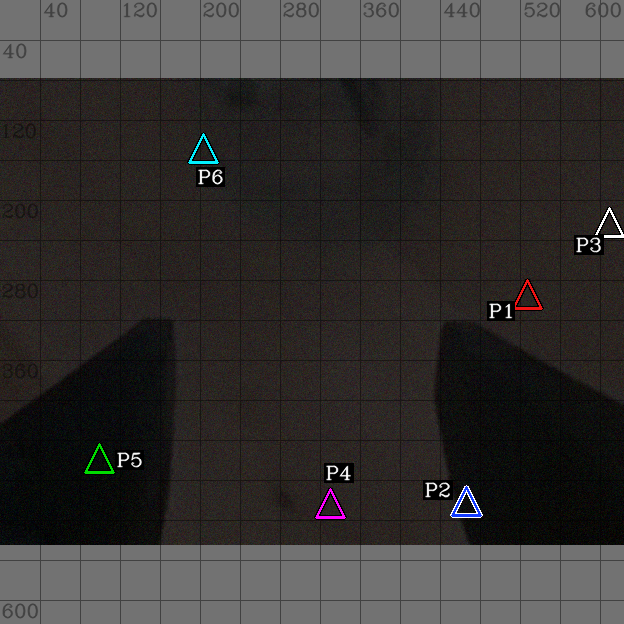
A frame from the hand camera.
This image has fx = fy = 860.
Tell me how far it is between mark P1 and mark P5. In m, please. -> 0.175
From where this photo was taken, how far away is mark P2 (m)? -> 0.099
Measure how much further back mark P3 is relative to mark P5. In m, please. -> 0.162
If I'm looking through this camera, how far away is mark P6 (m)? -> 0.252
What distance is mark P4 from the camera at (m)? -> 0.217
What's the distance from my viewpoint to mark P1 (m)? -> 0.229
